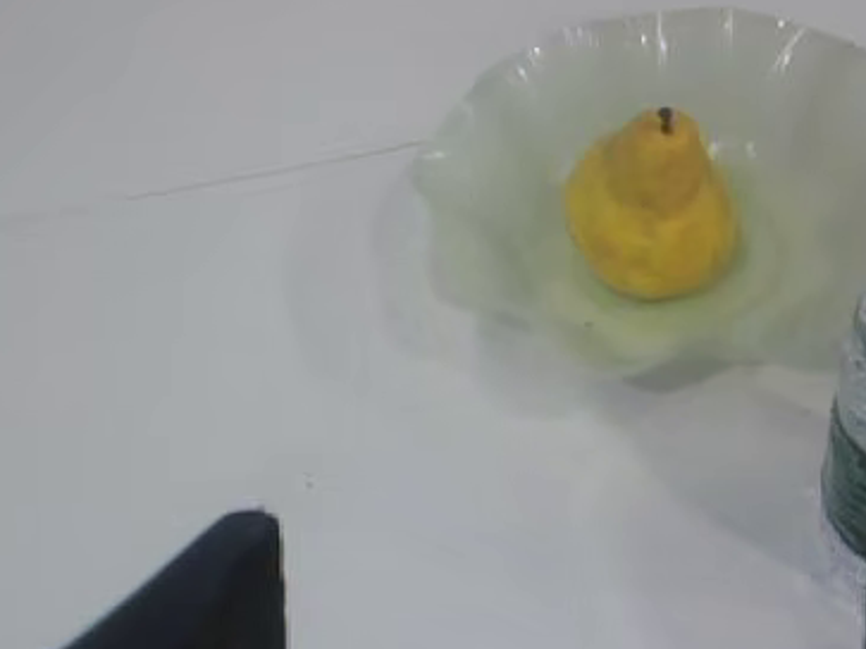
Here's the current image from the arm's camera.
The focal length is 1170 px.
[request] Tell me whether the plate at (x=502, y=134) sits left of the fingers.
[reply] yes
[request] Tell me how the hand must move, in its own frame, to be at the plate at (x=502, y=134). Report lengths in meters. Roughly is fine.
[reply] left by 0.03 m / down by 0.05 m / forward by 0.41 m
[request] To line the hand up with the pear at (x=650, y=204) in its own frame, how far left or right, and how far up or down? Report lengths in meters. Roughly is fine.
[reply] right by 0.03 m / down by 0.06 m
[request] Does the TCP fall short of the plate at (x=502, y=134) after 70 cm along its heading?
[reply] no
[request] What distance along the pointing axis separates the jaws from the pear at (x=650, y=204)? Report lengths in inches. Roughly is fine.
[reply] 13 in
